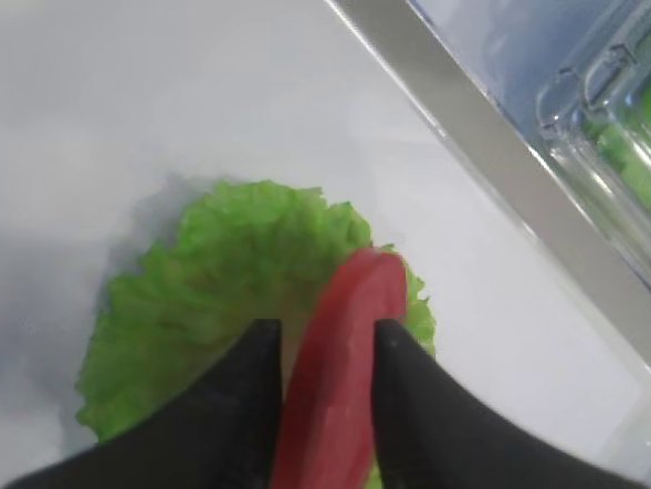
offset to the red tomato slice, gripper frame - 1 mm to the left; 17 mm down; 9 mm back
